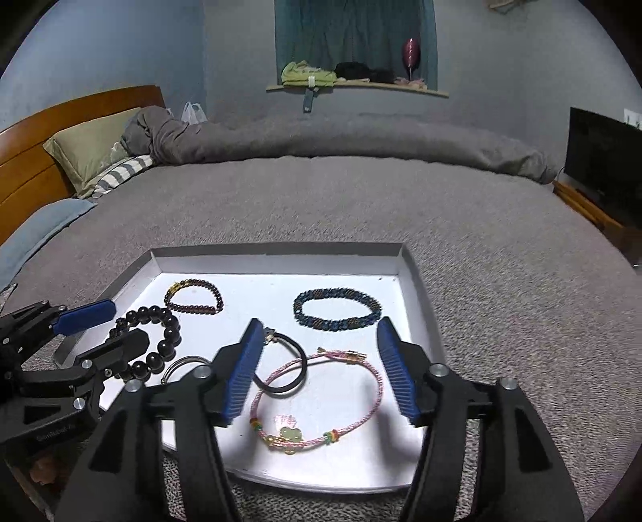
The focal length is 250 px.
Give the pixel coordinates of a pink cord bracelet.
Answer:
[361,418]

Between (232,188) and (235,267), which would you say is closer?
(235,267)

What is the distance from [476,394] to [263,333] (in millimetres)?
96

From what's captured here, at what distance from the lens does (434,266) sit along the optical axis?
0.804 ft

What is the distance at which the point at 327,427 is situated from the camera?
0.400ft

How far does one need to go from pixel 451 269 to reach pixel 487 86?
2.434m

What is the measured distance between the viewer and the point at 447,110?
167.6 cm

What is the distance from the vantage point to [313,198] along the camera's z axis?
1.377 ft

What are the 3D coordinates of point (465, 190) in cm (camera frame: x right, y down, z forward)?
(31.5, -15.6, 44.4)

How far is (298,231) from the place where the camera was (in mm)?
327

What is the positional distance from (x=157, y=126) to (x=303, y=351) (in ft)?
3.875

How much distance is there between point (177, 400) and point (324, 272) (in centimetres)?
19.2

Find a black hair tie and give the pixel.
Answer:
(299, 361)

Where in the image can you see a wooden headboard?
[36, 133]

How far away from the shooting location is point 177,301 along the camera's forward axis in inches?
8.83

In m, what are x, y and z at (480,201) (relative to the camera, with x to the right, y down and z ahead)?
(0.317, -0.120, 0.396)

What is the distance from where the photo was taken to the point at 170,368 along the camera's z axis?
0.514 feet

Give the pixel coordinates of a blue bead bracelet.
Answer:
(337,309)

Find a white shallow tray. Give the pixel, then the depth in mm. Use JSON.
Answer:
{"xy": [413, 273], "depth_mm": 187}

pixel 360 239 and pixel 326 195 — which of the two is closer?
pixel 360 239

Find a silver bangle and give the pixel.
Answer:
(180, 363)

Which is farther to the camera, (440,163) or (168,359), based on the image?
(440,163)

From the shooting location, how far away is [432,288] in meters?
0.218
